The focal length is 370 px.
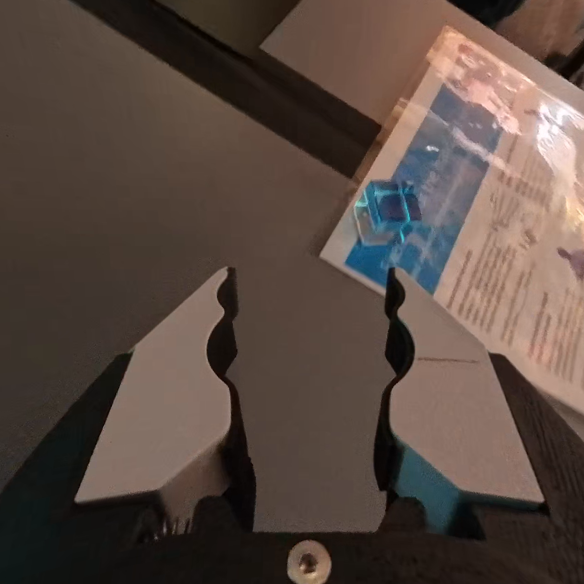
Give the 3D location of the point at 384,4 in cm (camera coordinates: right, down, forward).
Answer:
(6.7, -20.3, 27.0)

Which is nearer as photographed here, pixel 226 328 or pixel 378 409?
pixel 226 328

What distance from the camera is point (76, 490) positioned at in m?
0.064

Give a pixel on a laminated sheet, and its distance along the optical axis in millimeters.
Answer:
(567, 244), 229 millimeters

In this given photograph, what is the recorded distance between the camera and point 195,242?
0.607 ft

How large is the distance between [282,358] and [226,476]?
10.1cm

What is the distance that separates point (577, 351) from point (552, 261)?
56mm

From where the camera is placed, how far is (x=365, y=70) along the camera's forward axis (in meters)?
0.246

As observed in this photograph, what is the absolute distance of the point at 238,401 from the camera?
0.160 m

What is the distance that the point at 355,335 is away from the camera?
0.603 feet

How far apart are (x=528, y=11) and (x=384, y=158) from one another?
2.296 meters

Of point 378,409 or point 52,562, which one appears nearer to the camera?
point 52,562

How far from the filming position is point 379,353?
0.183m

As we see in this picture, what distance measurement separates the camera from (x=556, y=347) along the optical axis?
20.2 cm

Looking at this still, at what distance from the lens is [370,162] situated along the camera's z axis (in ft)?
0.727

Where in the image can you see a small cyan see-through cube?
(386,213)

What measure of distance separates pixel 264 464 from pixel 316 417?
0.030m

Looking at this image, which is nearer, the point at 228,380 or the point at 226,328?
the point at 226,328

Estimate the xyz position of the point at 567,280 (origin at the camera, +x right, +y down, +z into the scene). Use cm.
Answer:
(16.9, -0.6, 22.0)
